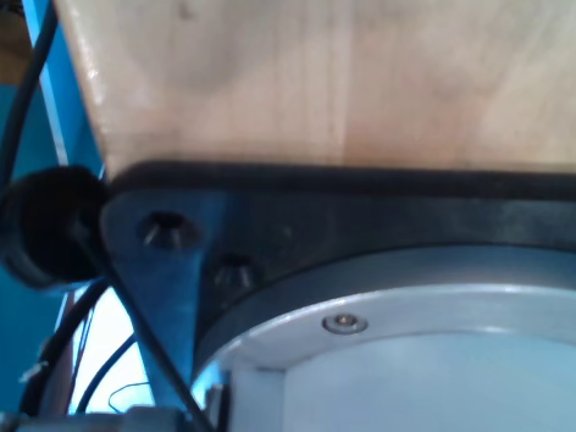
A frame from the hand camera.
distance the spot at pixel (532, 315) and the wooden board near (370, 20)

Best guess: 0.064m.

how far away is the wooden board near (370, 20) from the camera in this shot

0.106m from the camera.

camera to the spot at pixel (532, 315) distance pls

The camera is 0.137m from the spot at pixel (532, 315).

Please compute the straight-line distance between the spot at pixel (81, 54) and the spot at pixel (554, 223).

Around 0.085m, point to point.

If I drew a straight line from the spot at pixel (356, 165) to the spot at pixel (282, 414), how long would it be?

That's roughly 0.051m.

